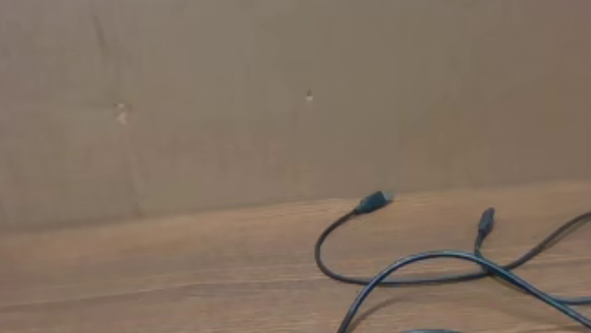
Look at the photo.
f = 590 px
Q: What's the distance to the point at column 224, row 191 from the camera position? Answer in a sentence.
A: It's 63.7 centimeters away.
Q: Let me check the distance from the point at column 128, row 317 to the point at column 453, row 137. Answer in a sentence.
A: The distance is about 36.5 centimeters.
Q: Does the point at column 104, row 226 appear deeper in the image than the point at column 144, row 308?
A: Yes
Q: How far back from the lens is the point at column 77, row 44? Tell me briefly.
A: Looks like 58.6 centimeters.
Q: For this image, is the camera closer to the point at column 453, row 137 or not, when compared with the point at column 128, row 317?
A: No
